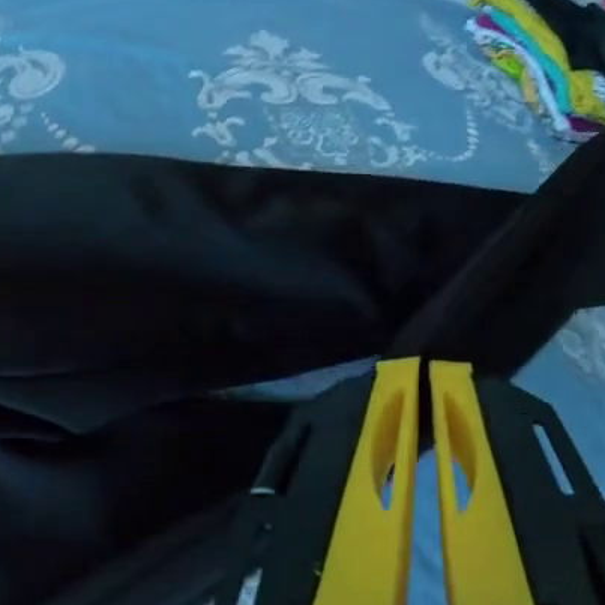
**Question:** Tell me the distance from the camera to the surface at x=284, y=89. No need to be exact. Write numbers in words.
**Answer:** five hundred fifty-nine millimetres

**Question:** What's the camera depth reading for the surface at x=81, y=302? No need to be exact. Write numbers in words.
**Answer:** three hundred thirty-eight millimetres

**Question:** i need the depth for the surface at x=418, y=297
No need to be exact. Write numbers in words.
**Answer:** four hundred twelve millimetres

**Question:** Camera distance of the surface at x=304, y=383? No need to be exact. Write numbers in words.
**Answer:** three hundred sixty-seven millimetres

